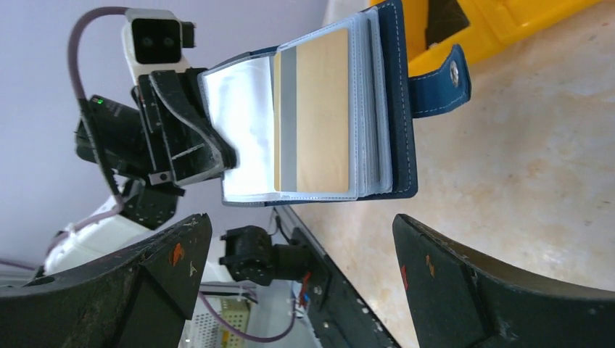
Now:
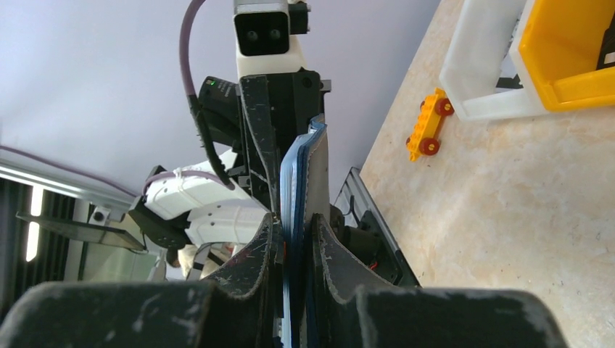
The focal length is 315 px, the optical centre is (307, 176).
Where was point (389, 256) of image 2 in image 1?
[318, 262]
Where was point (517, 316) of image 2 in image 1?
on the gripper
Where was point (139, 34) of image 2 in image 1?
[26, 95]
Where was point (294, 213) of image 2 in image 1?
moved
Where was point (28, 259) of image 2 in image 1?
out of view
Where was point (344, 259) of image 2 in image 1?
on the gripper
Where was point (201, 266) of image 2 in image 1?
hidden
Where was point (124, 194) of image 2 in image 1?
[28, 273]
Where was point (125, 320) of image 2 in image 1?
on the gripper
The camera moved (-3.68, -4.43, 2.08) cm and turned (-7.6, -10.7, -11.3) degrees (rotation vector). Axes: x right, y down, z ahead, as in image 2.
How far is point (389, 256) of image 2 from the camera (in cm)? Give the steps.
Same point in image 1: (318, 262)
Lens distortion: small
Corrected for the turn = (318, 262) rotated by (7.6, 10.7, 11.3) degrees = (363, 226)
Shift in y = 226 - 256 = -30 px
Pixels from centre = 226 - 176 = 50 px
Depth = (focal length * move down - pixels from centre * move ahead) / shift = (315 * (-4.43) - 50 * 2.08) / (-30) = (-1395.45 - 104) / (-30) = -1499.45 / (-30) = 50.0 cm
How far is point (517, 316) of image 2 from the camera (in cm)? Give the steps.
Same point in image 1: it moves with the camera, so can't triangulate
Depth ~ 3.2 cm
